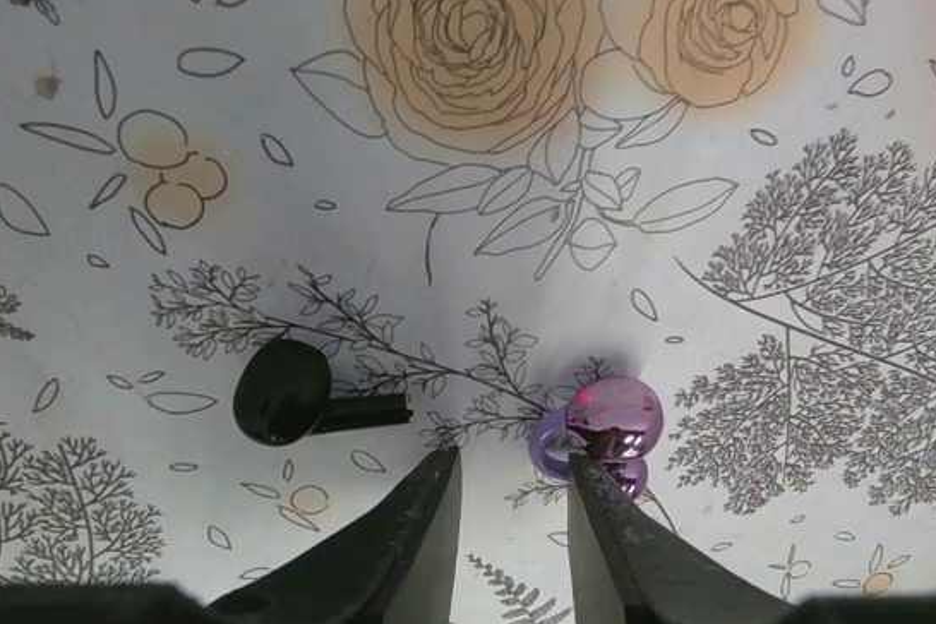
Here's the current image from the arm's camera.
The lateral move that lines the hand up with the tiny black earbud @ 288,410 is 36 mm to the left.
